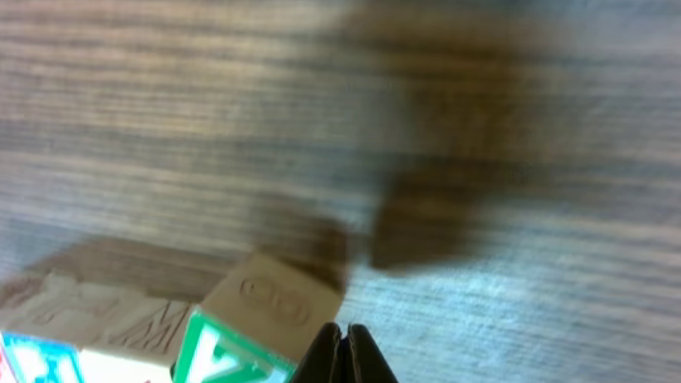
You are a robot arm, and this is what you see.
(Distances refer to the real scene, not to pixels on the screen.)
The distance from the spot at pixel (201, 6) to the spot at pixel (571, 133) is 9.0 centimeters.
The camera is separated from the spot at pixel (475, 80) by 8.8 centimeters.
A string stretched from the spot at pixel (161, 212) to the spot at pixel (627, 140) would measure 12.3 centimeters.
